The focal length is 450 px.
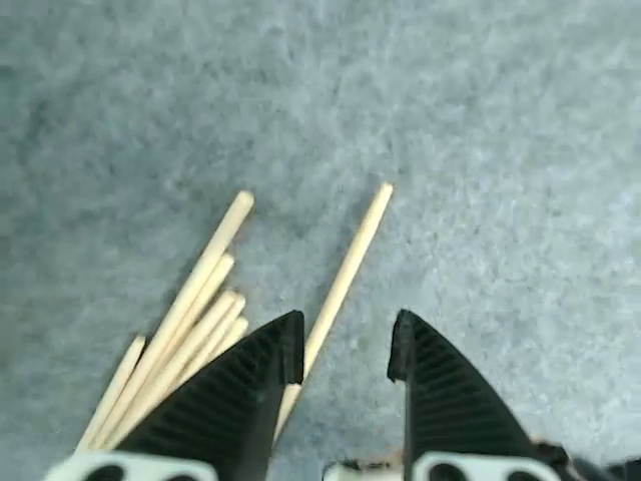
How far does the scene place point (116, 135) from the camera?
5.46 inches

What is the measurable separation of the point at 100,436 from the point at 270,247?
123mm

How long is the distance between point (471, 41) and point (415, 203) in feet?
0.17

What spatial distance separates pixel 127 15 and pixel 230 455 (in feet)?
0.37

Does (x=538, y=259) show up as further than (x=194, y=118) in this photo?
Yes

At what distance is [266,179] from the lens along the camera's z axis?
0.483 ft

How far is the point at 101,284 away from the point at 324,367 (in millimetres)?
92

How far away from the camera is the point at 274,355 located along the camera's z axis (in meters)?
0.11

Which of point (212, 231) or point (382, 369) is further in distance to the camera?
point (382, 369)

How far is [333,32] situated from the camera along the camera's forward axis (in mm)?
124

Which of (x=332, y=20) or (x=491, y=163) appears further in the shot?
(x=491, y=163)

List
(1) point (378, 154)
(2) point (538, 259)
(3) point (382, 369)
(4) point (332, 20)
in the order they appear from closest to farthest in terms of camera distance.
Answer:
(4) point (332, 20) → (1) point (378, 154) → (2) point (538, 259) → (3) point (382, 369)

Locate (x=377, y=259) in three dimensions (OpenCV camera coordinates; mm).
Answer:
(16, 7, 164)

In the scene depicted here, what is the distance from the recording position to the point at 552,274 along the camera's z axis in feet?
0.55

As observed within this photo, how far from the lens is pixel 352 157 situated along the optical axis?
0.14 metres

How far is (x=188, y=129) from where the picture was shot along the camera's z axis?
138 millimetres

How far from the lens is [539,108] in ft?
0.44

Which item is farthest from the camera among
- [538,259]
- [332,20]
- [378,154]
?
[538,259]

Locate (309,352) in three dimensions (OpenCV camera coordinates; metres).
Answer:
(-0.009, 0.045, 0.182)

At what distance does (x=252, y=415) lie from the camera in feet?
0.29

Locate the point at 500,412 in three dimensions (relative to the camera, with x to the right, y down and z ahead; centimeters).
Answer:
(3.3, 3.4, 8.9)

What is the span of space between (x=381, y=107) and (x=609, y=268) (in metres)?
0.11
